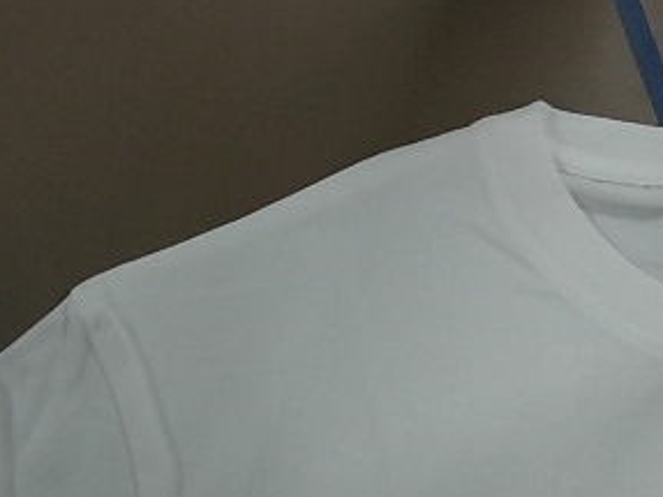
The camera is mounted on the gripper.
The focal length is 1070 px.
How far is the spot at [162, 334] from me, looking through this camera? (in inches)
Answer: 14.8 inches
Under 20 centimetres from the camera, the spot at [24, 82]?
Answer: No
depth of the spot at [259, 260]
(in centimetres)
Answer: 38.7 centimetres
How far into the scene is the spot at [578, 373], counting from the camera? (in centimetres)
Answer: 35.3 centimetres
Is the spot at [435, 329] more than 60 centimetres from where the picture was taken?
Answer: No
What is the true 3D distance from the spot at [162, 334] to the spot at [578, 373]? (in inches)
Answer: 5.6 inches
